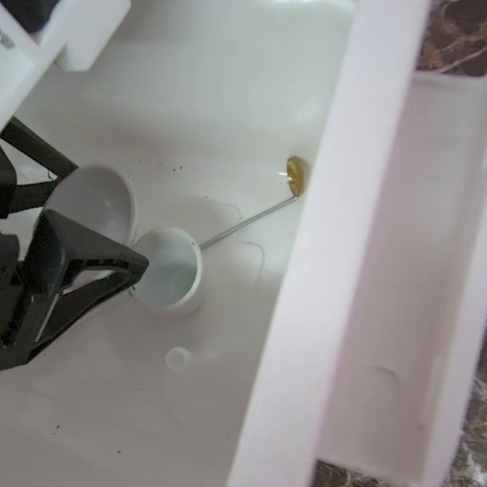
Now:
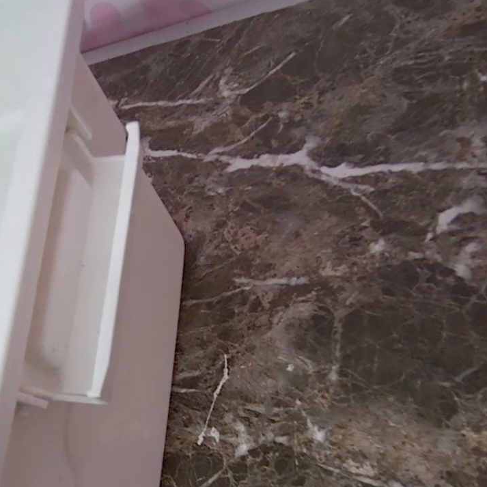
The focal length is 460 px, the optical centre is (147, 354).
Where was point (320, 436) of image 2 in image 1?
[482, 478]
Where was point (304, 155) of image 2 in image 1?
out of view
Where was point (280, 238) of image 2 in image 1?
hidden
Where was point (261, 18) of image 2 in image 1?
out of view
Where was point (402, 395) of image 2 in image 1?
out of view
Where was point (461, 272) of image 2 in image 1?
out of view
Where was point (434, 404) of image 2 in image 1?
out of view
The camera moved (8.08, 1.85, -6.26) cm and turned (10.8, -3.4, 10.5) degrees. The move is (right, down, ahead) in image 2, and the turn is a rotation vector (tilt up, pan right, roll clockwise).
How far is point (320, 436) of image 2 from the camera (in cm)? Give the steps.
Match in image 1: (482, 478)
Lens distortion: small, but non-square pixels can throw off triangulation
Estimated depth ≈ 25.2 cm
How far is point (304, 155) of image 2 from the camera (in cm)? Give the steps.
Match in image 1: out of view, so can't triangulate
Estimated depth ≈ 30.0 cm
